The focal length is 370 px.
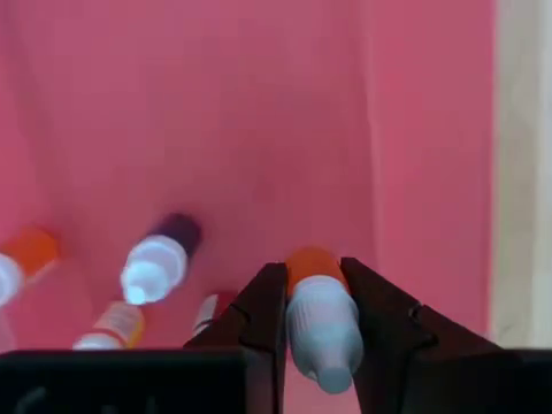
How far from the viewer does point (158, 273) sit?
0.114 m

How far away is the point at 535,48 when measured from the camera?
128mm

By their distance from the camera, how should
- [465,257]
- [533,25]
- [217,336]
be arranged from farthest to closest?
1. [465,257]
2. [533,25]
3. [217,336]

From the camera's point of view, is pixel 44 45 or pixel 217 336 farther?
pixel 44 45

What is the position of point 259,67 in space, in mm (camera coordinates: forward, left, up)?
(130, 6, 48)

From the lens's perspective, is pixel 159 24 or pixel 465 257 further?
pixel 465 257

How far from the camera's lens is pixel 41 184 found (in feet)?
0.464

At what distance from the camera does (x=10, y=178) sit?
5.54 inches

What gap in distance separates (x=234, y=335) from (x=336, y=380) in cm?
2.0

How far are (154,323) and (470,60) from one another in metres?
0.158

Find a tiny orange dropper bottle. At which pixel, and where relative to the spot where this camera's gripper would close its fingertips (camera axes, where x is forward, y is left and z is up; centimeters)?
(312,309), offset (-3.7, 0.3, -0.1)

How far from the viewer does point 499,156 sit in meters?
0.138

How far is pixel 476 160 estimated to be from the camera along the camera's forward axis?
0.138 metres

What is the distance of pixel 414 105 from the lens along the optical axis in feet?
0.436

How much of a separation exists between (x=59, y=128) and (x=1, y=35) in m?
0.035

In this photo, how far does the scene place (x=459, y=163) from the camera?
13.9 cm

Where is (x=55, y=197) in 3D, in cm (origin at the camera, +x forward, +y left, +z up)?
(14.3, 8.5, 0.4)

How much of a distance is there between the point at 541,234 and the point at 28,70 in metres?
0.201
